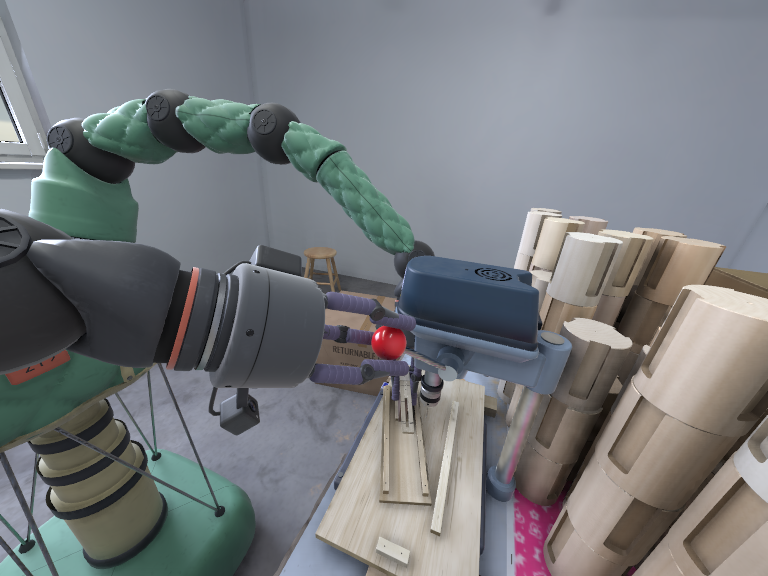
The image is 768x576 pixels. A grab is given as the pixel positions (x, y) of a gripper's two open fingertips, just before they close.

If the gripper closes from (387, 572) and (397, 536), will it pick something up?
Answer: Yes

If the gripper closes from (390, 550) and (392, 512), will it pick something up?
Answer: No

